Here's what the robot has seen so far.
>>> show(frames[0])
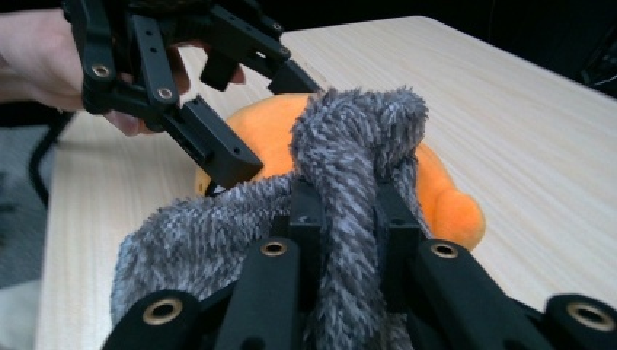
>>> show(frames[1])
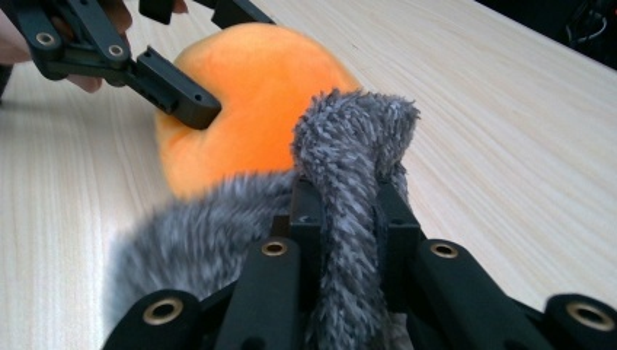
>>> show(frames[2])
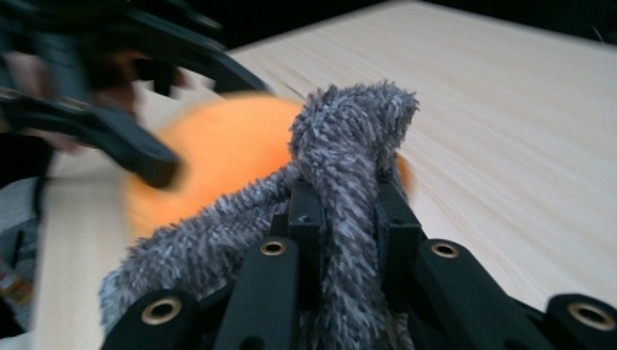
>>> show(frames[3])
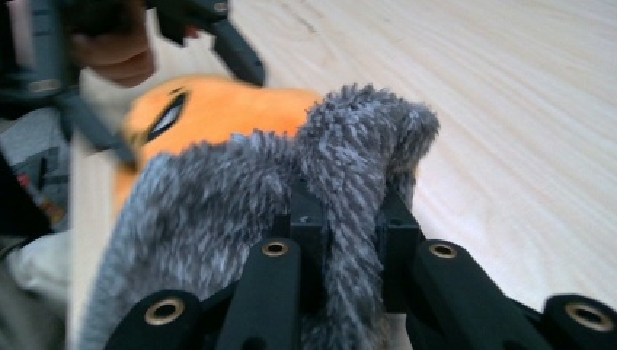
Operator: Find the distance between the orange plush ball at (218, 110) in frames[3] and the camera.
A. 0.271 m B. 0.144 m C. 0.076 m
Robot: B
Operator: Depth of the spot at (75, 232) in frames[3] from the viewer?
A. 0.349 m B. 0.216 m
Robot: B
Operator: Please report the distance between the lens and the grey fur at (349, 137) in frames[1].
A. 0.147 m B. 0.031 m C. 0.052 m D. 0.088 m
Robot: D
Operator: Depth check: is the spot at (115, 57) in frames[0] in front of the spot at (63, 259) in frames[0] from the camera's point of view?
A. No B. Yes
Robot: B
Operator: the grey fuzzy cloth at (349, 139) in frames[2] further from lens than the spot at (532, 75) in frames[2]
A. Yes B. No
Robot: B
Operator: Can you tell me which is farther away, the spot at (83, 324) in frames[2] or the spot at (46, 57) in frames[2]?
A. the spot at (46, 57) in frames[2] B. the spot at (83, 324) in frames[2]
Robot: B
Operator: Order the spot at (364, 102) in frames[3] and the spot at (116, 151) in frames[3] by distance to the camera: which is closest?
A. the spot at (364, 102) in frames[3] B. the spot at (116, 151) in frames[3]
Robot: A
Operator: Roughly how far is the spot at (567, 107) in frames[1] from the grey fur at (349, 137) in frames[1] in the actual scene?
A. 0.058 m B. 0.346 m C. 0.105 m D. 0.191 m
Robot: B
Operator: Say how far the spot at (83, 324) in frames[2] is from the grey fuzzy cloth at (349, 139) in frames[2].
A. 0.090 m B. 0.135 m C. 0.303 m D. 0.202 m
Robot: D
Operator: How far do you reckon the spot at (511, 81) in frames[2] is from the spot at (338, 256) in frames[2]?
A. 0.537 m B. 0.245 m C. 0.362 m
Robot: C
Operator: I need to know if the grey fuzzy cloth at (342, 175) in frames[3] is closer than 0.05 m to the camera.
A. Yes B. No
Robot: B
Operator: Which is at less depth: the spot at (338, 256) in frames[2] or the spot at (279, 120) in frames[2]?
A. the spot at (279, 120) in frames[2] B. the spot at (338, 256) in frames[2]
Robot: B
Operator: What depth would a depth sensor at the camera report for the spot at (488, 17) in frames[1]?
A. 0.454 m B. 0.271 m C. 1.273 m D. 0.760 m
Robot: A
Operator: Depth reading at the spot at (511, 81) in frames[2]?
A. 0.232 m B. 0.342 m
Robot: B
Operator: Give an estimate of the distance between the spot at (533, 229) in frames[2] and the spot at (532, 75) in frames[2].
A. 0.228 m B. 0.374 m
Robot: A
